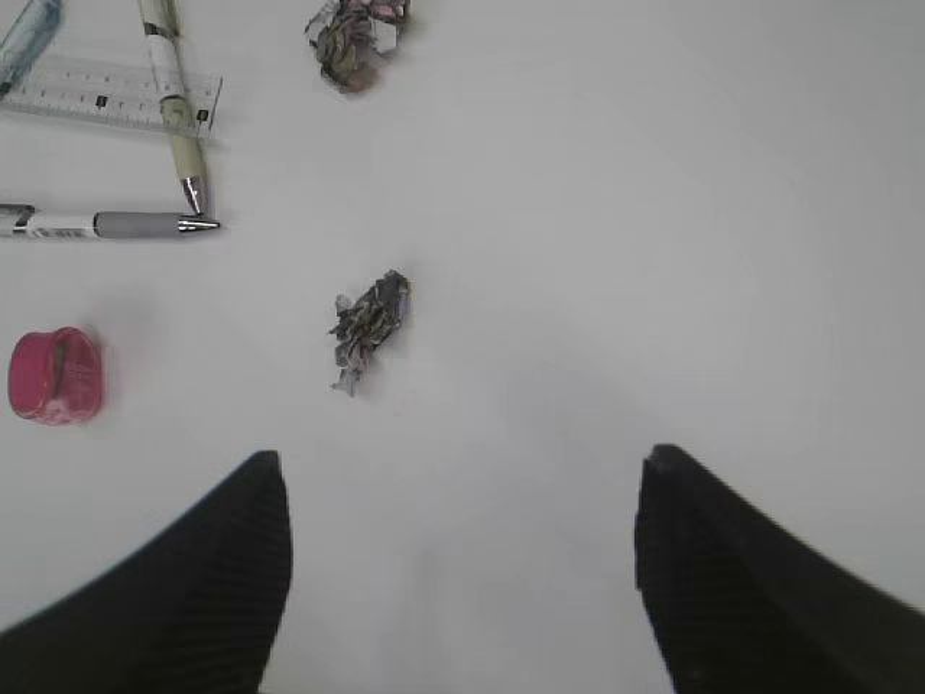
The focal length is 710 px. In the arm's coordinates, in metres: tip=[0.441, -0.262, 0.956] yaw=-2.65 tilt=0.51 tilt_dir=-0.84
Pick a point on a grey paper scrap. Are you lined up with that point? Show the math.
Grey paper scrap: pixel (377, 314)
Spot straight below the gripper: (507, 409)
Gap right in the picture ≈ -0.053 m
Gap up in the picture ≈ 0.040 m
Picture right, in the arm's axes = (cos(yaw), sin(yaw)) = (cos(-2.65), sin(-2.65)) = (-0.882, -0.472)
Picture up, in the arm's axes = (-sin(yaw), cos(yaw)) = (0.472, -0.882)
Move = gap right * picture right + gap up * picture up = -0.053 * (-0.882, -0.472) + 0.040 * (0.472, -0.882) = (0.066, -0.010) m
New position = tip + move = (0.441, -0.262) + (0.066, -0.010) = (0.507, -0.272) m
Length of the move = sqrt(0.066^2 + (-0.010)^2) = 0.067 m
Lined up (within 0.02 m)? 0.067 >= 0.02, so no
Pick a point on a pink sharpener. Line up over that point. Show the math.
Pink sharpener: pixel (55, 367)
Spot straight below the gripper: (507, 409)
Gap right in the picture ≈ -0.185 m
Gap up in the picture ≈ 0.019 m
Picture right, in the arm's axes = (cos(yaw), sin(yaw)) = (cos(-2.65), sin(-2.65)) = (-0.882, -0.472)
Picture up, in the arm's axes = (-sin(yaw), cos(yaw)) = (0.472, -0.882)
Move = gap right * picture right + gap up * picture up = -0.185 * (-0.882, -0.472) + 0.019 * (0.472, -0.882) = (0.172, 0.071) m
New position = tip + move = (0.441, -0.262) + (0.172, 0.071) = (0.613, -0.191) m
Length of the move = sqrt(0.172^2 + 0.071^2) = 0.186 m
Lined up already (within 0.02 m)? 0.186 >= 0.02, so no
